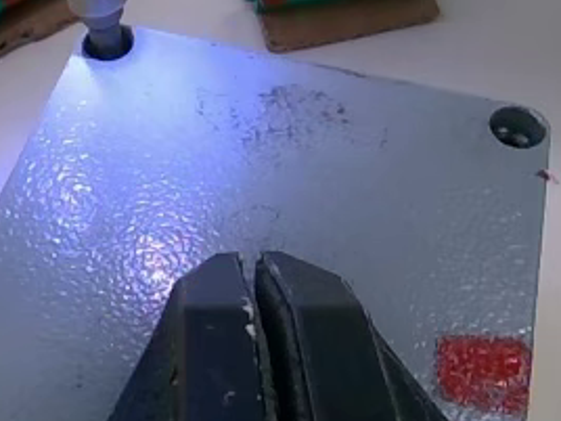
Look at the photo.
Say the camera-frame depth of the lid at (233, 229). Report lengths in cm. 11.4 centimeters
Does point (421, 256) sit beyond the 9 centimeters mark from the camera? yes
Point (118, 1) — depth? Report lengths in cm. 12.9 centimeters
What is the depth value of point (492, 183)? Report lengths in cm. 12.3 centimeters
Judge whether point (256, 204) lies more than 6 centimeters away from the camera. yes
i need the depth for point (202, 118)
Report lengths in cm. 12.4 centimeters
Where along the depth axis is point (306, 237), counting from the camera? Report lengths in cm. 11.4 centimeters
